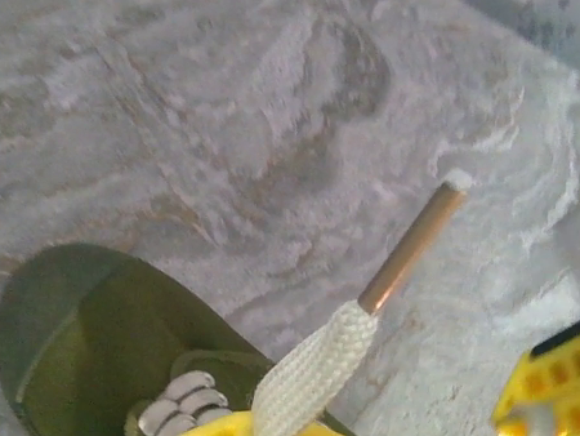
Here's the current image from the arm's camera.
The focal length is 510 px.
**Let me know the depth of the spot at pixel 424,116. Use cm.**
Somewhere near 43.4 centimetres.

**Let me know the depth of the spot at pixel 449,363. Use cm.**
Somewhere near 32.0 centimetres.

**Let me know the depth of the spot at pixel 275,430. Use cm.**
Somewhere near 7.2 centimetres.

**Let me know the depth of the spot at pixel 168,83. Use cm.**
Somewhere near 36.7 centimetres.

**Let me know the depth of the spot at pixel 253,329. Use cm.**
Somewhere near 29.1 centimetres.

